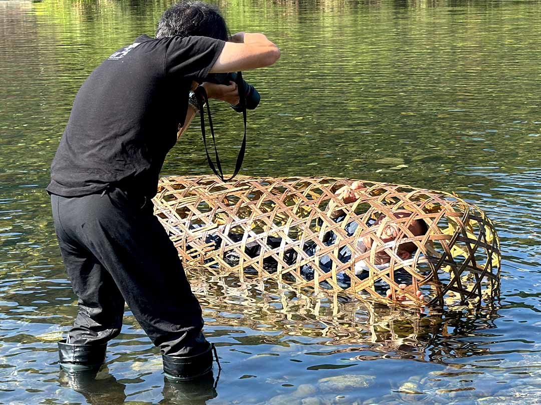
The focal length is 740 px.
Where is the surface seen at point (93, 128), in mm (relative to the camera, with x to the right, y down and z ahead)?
(-990, -412, 4125)

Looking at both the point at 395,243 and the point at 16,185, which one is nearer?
the point at 395,243

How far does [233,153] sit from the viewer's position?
12.4m

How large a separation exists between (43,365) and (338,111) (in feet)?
36.1

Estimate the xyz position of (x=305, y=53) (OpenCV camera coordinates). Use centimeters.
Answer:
(116, -497, 2462)

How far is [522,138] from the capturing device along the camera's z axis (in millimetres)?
12462

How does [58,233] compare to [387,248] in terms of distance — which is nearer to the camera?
[58,233]

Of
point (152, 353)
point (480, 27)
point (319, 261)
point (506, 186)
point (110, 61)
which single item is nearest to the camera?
point (110, 61)

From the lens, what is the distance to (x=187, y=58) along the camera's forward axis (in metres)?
3.90

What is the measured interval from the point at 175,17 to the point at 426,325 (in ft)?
10.7

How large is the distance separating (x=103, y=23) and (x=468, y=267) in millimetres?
36233

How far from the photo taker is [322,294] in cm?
668

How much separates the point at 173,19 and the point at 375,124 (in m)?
10.2

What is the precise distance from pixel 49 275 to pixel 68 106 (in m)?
10.3

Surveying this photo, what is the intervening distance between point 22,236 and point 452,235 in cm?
479

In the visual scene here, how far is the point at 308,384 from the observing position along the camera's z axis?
16.6ft

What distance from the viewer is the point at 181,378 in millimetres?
4746

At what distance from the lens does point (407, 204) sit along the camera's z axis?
6278 mm

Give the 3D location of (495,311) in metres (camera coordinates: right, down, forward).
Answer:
(1.89, 0.92, 6.21)

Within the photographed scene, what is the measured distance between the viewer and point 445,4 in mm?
42156

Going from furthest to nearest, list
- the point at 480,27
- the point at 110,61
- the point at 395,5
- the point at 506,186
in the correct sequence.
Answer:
the point at 395,5, the point at 480,27, the point at 506,186, the point at 110,61

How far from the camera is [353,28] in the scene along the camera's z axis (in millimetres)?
32061

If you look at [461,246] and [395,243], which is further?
[461,246]
